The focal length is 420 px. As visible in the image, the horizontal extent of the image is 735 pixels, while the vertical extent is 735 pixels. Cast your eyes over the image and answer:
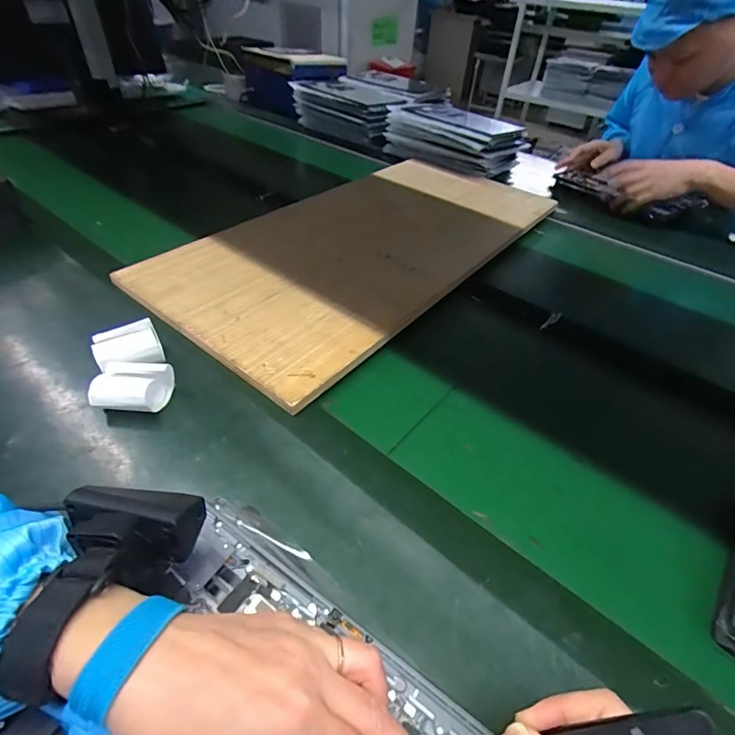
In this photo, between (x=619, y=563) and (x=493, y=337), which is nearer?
(x=619, y=563)

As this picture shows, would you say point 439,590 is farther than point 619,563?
No

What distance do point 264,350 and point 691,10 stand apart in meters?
0.911

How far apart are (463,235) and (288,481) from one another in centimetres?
50.9

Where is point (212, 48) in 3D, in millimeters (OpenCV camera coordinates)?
(-465, -959, 1251)

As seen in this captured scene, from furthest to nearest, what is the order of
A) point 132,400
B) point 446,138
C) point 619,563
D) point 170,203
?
1. point 170,203
2. point 446,138
3. point 132,400
4. point 619,563

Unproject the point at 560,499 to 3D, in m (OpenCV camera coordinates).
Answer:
(0.180, 0.123, 0.388)

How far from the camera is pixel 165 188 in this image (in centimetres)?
104.8

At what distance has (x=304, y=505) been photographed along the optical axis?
35.2cm

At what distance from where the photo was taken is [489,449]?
0.420 m

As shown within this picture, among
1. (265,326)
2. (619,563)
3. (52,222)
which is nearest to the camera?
(619,563)

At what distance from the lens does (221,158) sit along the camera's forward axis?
3.290ft

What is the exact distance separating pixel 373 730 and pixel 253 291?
463 millimetres

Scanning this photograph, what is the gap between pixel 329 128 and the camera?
3.411 ft

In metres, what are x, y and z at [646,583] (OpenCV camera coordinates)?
(0.229, 0.177, 0.342)

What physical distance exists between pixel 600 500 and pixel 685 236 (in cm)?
78.9

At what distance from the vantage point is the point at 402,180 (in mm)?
878

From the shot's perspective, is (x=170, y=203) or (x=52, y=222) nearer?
(x=52, y=222)

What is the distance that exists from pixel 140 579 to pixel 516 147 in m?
1.028

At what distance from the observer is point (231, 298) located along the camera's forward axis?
522 mm

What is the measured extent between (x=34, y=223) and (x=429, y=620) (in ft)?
2.565

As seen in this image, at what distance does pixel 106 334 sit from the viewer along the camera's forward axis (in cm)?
43.4

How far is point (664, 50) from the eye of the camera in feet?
2.540
